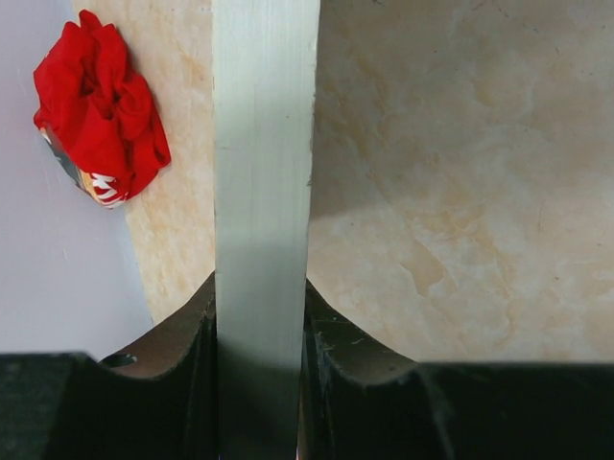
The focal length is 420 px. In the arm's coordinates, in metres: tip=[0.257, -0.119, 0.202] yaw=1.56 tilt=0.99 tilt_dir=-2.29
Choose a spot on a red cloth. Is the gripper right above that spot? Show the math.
Red cloth: pixel (97, 110)
Spot straight below the gripper: (479, 206)
Offset right in the image: about -0.400 m
Offset up in the image: about 0.055 m
Image right, in the arm's axes = (cos(yaw), sin(yaw)) = (cos(1.56), sin(1.56)) = (0.011, 1.000)
Image up, in the arm's axes = (-sin(yaw), cos(yaw)) = (-1.000, 0.011)
Move = offset right * image right + offset up * image up = -0.400 * (0.011, 1.000) + 0.055 * (-1.000, 0.011) = (-0.059, -0.399) m
Target = tip + move = (0.257, -0.119) + (-0.059, -0.399) = (0.198, -0.518) m
Length of the move = sqrt((-0.059)^2 + (-0.399)^2) = 0.403 m
Lined up (within 0.02 m)? 0.403 >= 0.02, so no
